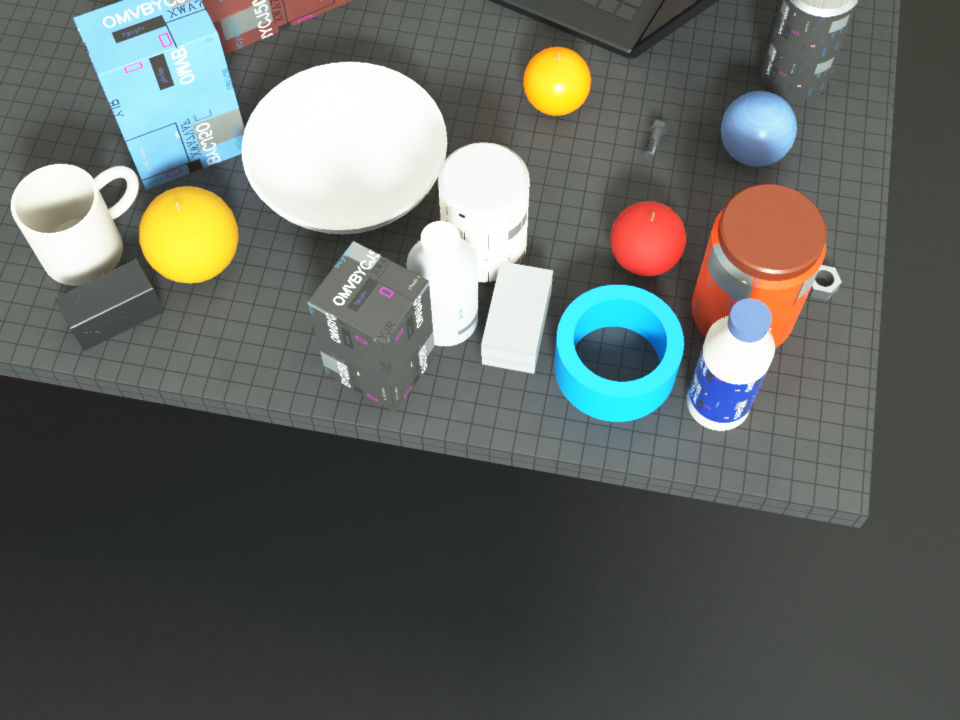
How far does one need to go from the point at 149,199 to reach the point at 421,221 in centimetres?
24.8

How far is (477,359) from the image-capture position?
1.084 m

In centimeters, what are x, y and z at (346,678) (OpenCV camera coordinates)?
(-19.6, 46.7, 187.7)

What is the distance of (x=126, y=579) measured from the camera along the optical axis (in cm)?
194.6

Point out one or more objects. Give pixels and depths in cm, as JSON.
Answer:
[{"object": "bowl", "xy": [344, 147], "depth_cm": 117.8}, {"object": "bottle", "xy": [732, 366], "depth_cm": 95.7}]

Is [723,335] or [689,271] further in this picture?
[689,271]

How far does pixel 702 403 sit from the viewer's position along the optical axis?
102.7 centimetres

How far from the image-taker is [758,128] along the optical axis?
111.6 cm

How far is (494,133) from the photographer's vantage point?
3.901ft

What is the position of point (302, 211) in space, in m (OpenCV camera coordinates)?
(-0.158, -0.132, 1.137)

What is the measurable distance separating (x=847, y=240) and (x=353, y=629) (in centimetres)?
106.0

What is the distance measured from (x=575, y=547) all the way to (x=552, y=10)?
96.1 centimetres

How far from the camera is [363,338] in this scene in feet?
3.164

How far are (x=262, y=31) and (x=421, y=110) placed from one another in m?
0.196

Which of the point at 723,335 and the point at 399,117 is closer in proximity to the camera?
the point at 723,335

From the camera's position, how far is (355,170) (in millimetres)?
1166

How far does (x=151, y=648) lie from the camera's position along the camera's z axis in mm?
1898

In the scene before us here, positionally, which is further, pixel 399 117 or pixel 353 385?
pixel 399 117
